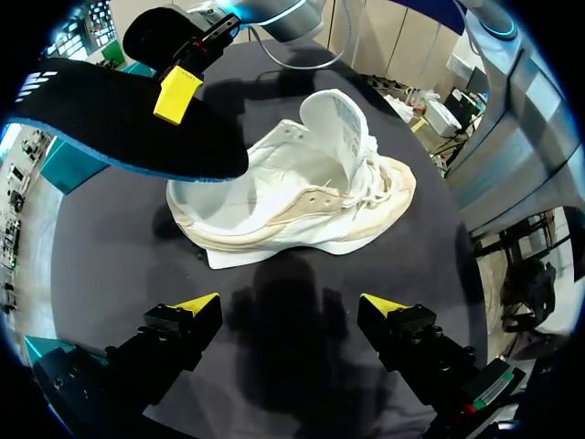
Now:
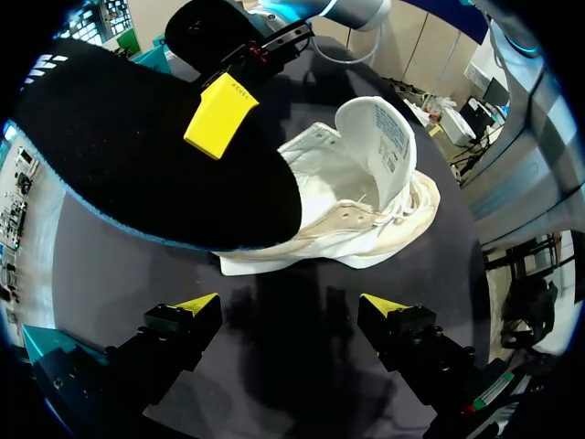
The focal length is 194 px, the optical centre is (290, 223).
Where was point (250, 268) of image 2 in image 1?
[236, 259]
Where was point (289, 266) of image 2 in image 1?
[273, 256]
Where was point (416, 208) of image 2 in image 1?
[389, 191]
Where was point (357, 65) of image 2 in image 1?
[336, 64]
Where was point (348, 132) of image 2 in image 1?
[314, 125]
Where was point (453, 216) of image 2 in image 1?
[435, 201]
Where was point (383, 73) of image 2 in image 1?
[364, 71]
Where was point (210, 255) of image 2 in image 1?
[197, 249]
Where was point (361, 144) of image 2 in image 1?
[326, 136]
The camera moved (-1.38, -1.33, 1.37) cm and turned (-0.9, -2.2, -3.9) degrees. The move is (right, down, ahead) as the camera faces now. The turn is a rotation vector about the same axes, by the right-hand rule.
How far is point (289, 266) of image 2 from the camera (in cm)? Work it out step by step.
Same point in image 1: (273, 256)
Lens distortion: small
Without the rotation = (273, 256) rotated by (0.9, 2.2, 3.9) degrees = (278, 252)
Shift in y = 252 - 266 = -14 px
Pixels from centre = 252 - 223 = 29 px
Depth = (focal length * move down - pixels from centre * move ahead) / shift = (194 * (-1.33) - 29 * 1.37) / (-14) = (-258.02 - 39.73) / (-14) = -297.75 / (-14) = 21.3 cm
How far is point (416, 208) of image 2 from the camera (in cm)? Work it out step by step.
Same point in image 1: (389, 191)
Lens distortion: too large to triangulate
Depth by eye ≈ 16.3 cm
